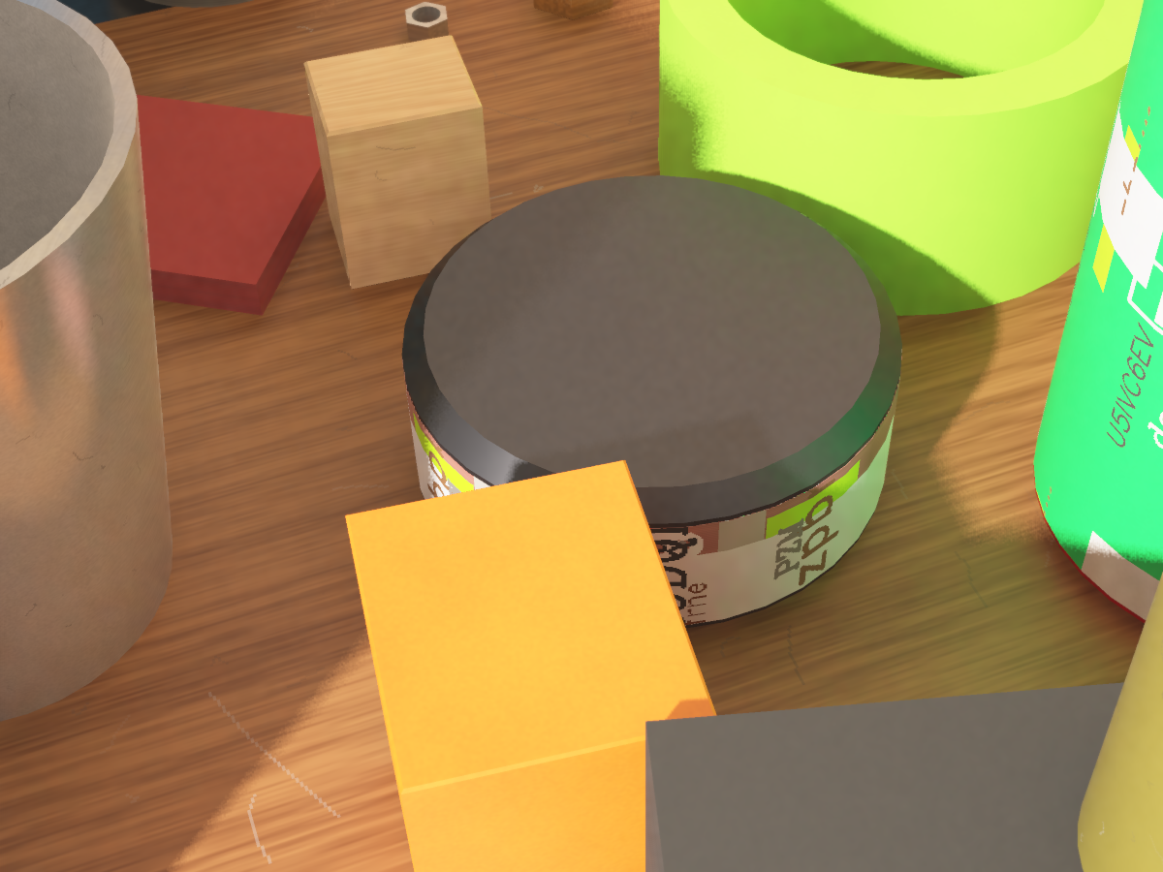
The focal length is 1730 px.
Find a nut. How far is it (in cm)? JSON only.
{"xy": [426, 21], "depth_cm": 41.6}
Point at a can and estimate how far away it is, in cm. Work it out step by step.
Pixel: (667, 374)
Edge pixels: (433, 267), (881, 489)
Apparent size = sqrt((881 - 433)^2 + (489 - 267)^2) = 500 px
Real size: about 8.7 cm
Distance = focal length * real size / apparent size = 1730 * 8.7 / 500 = 30.1 cm
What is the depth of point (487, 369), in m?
0.284
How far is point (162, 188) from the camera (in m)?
0.362
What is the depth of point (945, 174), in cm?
31.6
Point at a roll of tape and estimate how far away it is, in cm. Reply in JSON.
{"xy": [906, 149], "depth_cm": 31.3}
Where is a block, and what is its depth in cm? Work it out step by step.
Pixel: (399, 156)
Edge pixels: (323, 176), (485, 146)
Apparent size = sqrt((485 - 323)^2 + (176 - 146)^2) = 165 px
Real size: about 3.2 cm
Distance = focal length * real size / apparent size = 1730 * 3.2 / 165 = 33.6 cm
